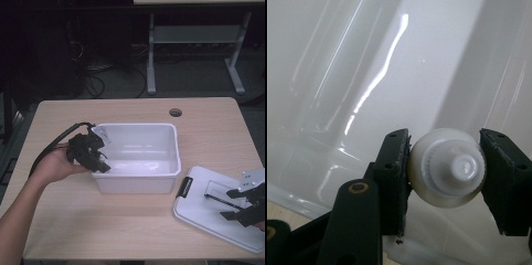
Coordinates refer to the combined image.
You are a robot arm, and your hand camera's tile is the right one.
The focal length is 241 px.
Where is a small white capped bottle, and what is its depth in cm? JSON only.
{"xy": [447, 167], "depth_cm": 7.7}
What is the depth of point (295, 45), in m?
0.22
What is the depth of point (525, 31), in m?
0.23
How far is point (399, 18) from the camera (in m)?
0.23
